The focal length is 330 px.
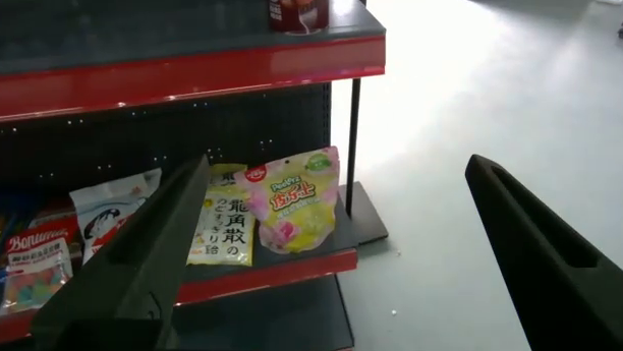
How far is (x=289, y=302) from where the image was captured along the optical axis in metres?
0.995

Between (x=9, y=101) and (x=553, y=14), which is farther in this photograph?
(x=553, y=14)

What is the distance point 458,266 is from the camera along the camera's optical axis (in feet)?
4.225

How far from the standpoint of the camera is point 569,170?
1634 millimetres

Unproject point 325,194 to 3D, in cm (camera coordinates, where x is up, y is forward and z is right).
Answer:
(-3.5, 60.4, 2.6)

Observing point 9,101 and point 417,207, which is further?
point 417,207

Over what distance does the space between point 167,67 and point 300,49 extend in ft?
0.425

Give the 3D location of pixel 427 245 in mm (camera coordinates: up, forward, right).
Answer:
(-282, 1340, 463)

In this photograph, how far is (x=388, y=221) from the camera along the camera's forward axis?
4.636 ft

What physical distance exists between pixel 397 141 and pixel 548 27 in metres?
1.867

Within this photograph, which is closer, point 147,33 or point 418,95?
point 147,33

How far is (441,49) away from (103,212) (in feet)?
7.640

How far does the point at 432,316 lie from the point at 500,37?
2.216 metres

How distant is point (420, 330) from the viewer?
1137 mm

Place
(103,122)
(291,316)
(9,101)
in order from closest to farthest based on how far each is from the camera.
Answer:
(9,101) < (103,122) < (291,316)

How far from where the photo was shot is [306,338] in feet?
3.078

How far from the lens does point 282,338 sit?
3.072ft

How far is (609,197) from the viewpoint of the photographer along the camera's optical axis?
1.531m

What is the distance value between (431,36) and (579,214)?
62.25 inches

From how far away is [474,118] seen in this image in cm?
186.4

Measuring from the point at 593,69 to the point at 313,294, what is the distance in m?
2.432

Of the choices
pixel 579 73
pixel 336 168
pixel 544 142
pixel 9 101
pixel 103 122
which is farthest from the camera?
pixel 579 73

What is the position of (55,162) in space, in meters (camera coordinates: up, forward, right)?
(0.029, 0.741, -0.563)
